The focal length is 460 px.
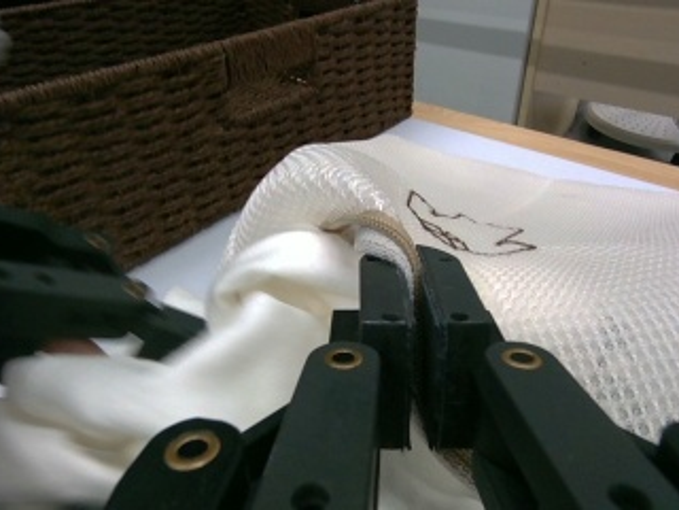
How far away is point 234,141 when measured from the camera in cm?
32.9

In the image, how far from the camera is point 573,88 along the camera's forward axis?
1.267 m

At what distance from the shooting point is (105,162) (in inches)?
10.64

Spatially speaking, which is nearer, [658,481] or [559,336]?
[658,481]

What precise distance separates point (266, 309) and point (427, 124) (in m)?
0.391

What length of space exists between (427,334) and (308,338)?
0.135 ft

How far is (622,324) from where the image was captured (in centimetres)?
12.5

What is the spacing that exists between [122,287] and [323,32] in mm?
272

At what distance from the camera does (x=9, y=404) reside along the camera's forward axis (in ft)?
0.424

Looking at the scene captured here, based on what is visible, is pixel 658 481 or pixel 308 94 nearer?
pixel 658 481

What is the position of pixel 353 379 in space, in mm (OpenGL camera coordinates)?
(2, -18, -65)

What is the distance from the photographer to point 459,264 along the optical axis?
0.099m

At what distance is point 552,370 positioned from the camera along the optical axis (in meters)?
0.065

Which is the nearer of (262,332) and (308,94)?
(262,332)

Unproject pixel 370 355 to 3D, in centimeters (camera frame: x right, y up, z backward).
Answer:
(0.5, -1.5, -7.1)

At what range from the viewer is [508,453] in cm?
6.4

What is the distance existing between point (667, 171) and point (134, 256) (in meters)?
0.435
